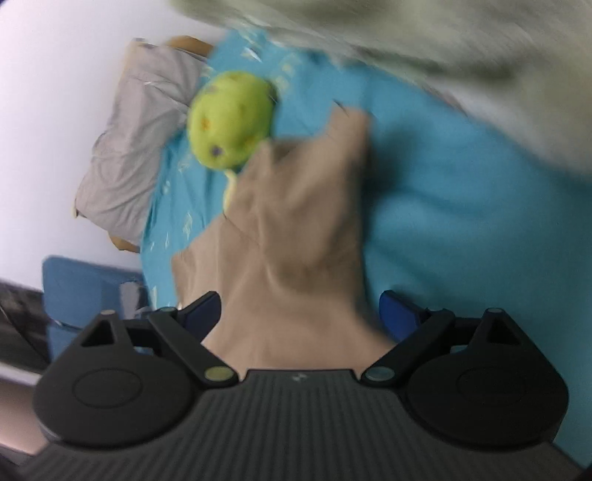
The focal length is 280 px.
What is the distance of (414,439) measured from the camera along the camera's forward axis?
0.120ft

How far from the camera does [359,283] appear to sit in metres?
0.17

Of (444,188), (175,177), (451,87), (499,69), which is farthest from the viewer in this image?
(175,177)

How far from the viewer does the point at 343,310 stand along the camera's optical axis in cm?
14.4

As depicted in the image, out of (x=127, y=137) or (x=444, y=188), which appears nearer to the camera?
(x=444, y=188)

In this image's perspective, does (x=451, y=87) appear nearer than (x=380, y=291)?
Yes

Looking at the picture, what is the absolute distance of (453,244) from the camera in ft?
0.43

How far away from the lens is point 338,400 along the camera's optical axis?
5.0cm

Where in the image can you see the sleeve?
(307, 222)

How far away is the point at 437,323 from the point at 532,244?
74 millimetres

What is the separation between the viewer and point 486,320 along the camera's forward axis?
0.07m

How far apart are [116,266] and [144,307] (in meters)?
0.37

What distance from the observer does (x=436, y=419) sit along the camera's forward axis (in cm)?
4.0

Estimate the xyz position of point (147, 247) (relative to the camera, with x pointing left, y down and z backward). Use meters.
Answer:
(0.517, 0.058, -0.818)

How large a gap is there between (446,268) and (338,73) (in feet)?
0.66

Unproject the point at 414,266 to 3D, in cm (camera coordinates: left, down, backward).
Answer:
(-6.5, 2.1, -14.7)

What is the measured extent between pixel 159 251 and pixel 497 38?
78.1 centimetres

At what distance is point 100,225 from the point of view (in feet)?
2.65
